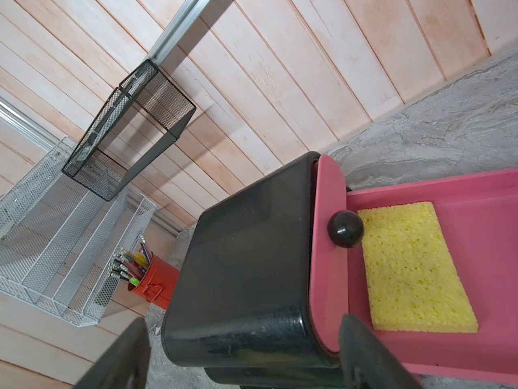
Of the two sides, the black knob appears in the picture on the right.
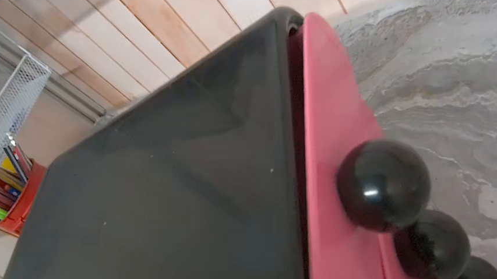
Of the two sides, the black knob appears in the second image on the right.
